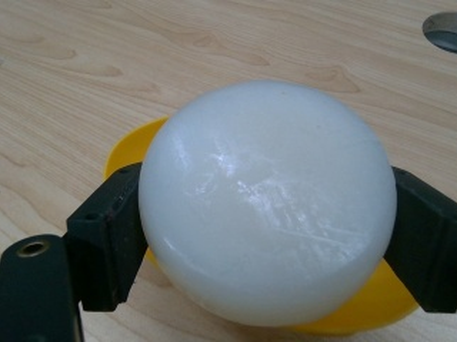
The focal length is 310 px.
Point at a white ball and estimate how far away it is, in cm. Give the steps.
Position in the image: (269, 195)
Endpoints: (140, 203), (394, 203)
Apparent size = 394 - 140 = 254 px
Physical size: about 6.3 cm
Distance from the camera = focal length * physical size / apparent size = 310 * 6.3 / 254 = 7.7 cm
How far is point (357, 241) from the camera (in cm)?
6.9
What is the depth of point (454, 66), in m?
0.22
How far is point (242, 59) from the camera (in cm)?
23.4
